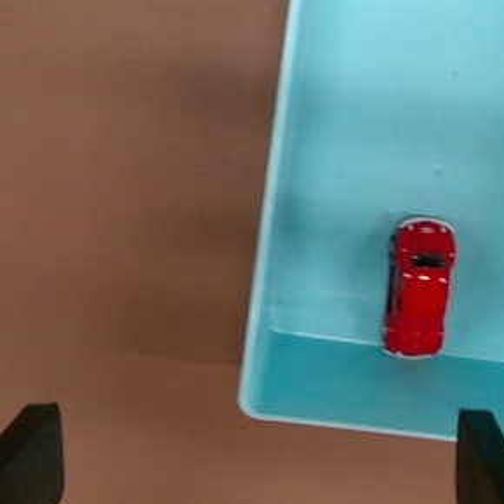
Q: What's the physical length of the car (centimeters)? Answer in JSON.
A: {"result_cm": 10}
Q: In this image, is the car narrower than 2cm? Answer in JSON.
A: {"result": false}
